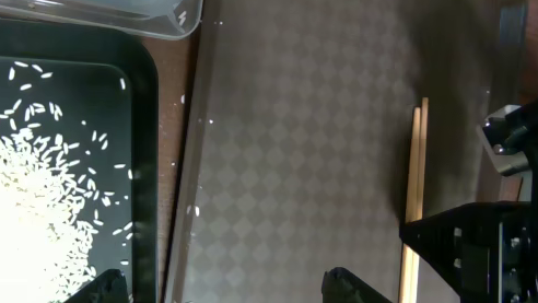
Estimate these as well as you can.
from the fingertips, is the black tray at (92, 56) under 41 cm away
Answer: yes
